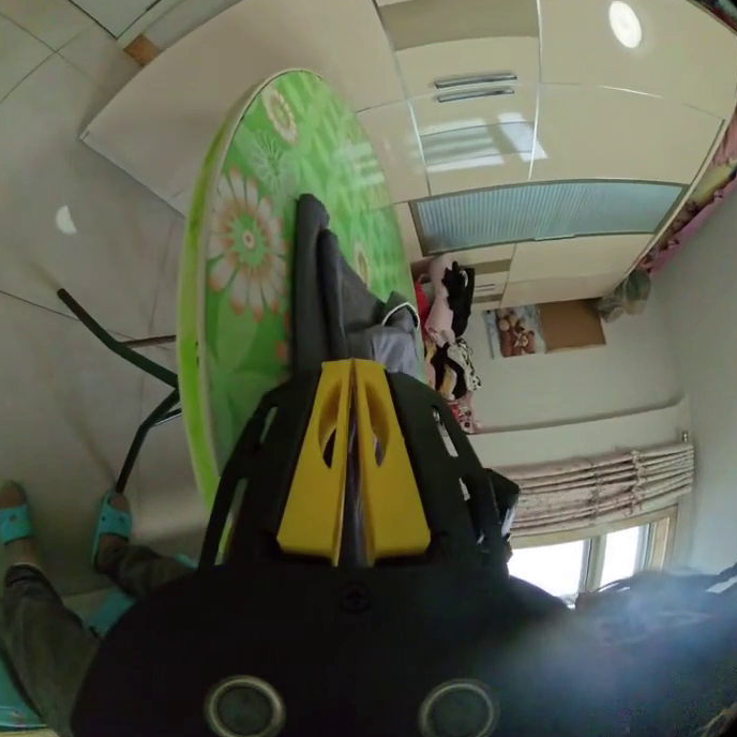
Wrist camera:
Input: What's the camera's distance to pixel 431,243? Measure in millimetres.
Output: Depth: 1370 mm.
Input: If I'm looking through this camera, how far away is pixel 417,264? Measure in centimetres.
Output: Depth: 154.2 cm.
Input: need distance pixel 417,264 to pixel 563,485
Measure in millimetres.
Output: Straight line: 1764 mm.
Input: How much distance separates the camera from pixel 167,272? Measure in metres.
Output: Somewhere near 1.025 m.
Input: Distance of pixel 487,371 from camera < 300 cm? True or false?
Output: true
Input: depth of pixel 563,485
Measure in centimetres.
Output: Close to 177.0 cm.
